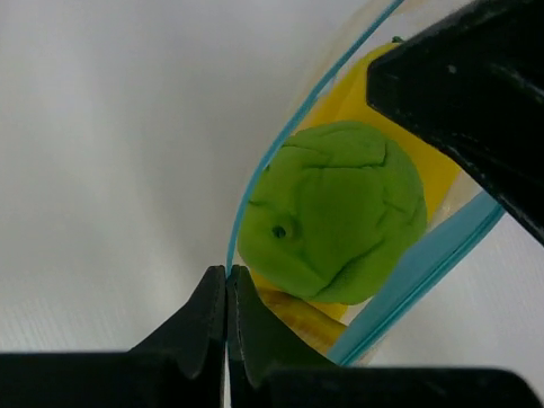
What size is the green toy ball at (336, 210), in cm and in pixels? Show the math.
Physical span ≈ 6.2 cm
Opposite edges: (279, 287), (390, 139)
Span in the image = √((390 - 279)² + (287 - 139)²) = 185 px
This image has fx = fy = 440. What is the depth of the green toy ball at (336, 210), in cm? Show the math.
Distance from the camera = focal length × physical span / span in the image = 440 × 6.2 / 185 = 14.7 cm
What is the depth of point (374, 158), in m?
0.141
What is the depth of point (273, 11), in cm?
29.3
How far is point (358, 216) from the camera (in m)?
0.138
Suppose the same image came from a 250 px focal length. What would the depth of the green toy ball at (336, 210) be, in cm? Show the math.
Distance from the camera = focal length × physical span / span in the image = 250 × 6.2 / 185 = 8.4 cm
